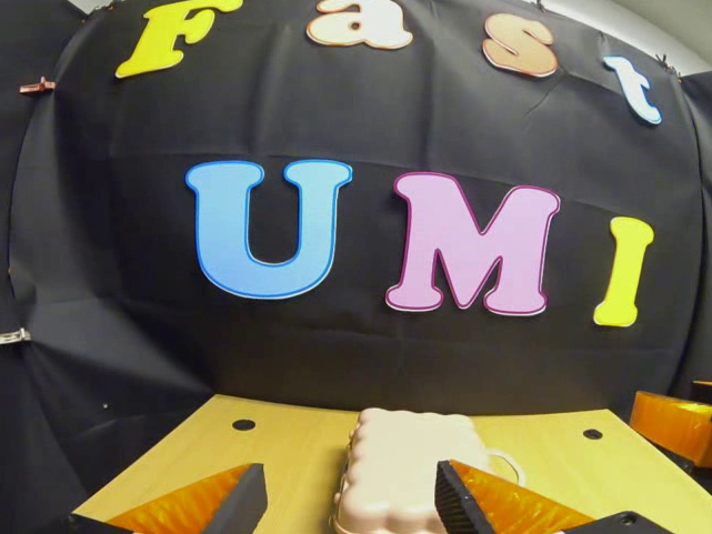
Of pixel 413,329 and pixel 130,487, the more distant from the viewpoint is pixel 413,329.
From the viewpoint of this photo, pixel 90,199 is 634 millimeters away.
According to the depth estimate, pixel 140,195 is 650 millimeters from the camera.
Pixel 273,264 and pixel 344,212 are 178 millimeters apart.
